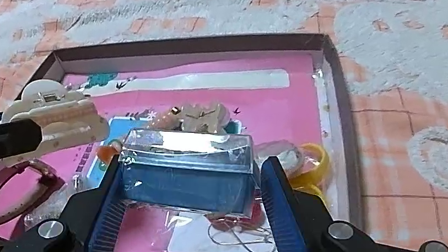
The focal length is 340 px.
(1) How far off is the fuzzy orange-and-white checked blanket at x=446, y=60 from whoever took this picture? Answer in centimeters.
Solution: 28.2 cm from the camera.
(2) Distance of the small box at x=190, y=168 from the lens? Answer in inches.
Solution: Estimated at 3.9 in.
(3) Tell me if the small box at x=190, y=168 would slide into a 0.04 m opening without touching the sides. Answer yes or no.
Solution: yes
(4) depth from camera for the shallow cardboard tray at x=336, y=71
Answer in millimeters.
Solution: It's roughly 265 mm from the lens.
